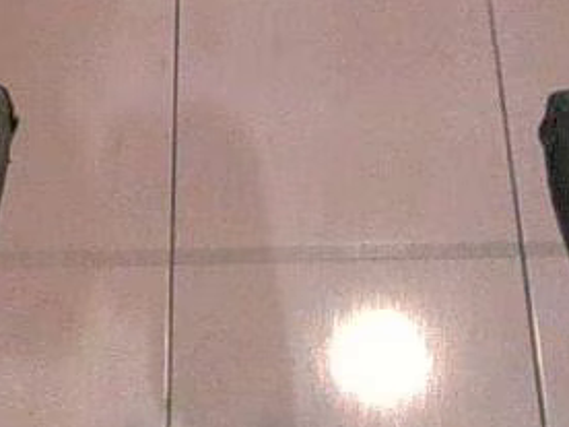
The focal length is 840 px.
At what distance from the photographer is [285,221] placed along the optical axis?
0.735 m

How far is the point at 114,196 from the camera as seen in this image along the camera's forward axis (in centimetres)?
74.3

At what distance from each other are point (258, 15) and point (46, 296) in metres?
0.321

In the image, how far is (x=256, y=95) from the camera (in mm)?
767

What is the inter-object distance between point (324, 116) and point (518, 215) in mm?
186

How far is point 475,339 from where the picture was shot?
27.81 inches

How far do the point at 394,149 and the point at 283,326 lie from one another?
183 mm

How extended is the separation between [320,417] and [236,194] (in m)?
0.196

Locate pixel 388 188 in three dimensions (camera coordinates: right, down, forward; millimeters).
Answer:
(89, -22, 742)

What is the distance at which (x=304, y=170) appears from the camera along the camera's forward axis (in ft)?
2.450

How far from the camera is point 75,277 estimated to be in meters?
0.725

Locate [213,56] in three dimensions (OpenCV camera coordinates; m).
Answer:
(-0.068, -0.147, 0.777)

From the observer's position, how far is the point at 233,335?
2.335 feet

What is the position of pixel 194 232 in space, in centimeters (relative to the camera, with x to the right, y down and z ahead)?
(-7.9, 1.5, 73.5)

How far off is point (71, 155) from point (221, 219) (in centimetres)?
15.1

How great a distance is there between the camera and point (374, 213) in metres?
0.735

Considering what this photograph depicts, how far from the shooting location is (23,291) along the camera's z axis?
2.368 feet

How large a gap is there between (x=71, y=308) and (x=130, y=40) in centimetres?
25.5
